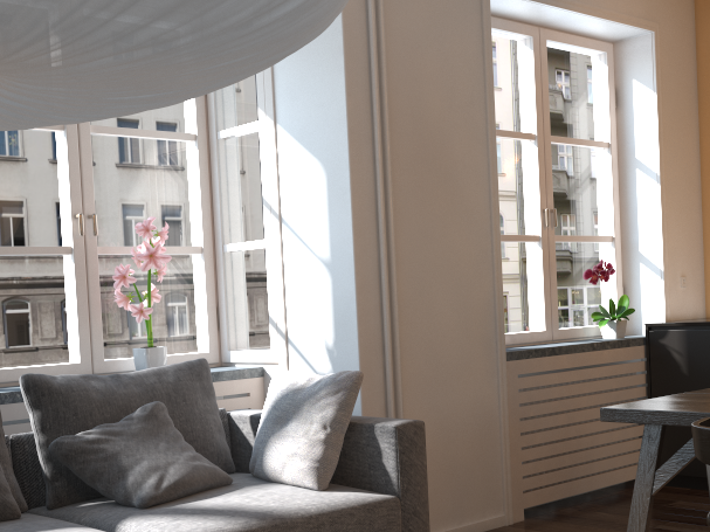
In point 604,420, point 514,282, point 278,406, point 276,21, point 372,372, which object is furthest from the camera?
point 514,282

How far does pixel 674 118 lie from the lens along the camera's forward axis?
6072mm

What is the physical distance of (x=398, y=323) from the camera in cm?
436

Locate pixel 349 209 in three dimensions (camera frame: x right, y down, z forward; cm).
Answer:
(-3, -23, 427)

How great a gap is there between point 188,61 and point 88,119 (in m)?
0.46

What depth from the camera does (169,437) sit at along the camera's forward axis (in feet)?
12.1

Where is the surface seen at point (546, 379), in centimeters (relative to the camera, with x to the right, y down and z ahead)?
(94, 56, 510)

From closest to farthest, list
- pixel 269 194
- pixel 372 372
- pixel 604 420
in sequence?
pixel 604 420 → pixel 372 372 → pixel 269 194

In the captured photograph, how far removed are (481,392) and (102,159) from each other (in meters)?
50.2

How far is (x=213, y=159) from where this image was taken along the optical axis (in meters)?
4.93

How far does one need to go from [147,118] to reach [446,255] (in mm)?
50637

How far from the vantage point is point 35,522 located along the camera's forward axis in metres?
3.16

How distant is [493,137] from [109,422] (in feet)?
7.46

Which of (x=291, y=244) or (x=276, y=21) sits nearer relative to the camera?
(x=276, y=21)

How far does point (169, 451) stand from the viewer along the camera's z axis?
3577 millimetres

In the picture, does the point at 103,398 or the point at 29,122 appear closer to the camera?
the point at 29,122

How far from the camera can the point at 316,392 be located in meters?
3.71

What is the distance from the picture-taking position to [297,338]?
4.51 m

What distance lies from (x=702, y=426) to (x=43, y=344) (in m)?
51.1

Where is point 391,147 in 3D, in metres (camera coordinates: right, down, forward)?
(0.15, -0.50, 4.45)

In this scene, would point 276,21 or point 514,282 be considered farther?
point 514,282

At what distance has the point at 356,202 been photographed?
4.28 m

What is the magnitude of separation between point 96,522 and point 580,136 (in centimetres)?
5159
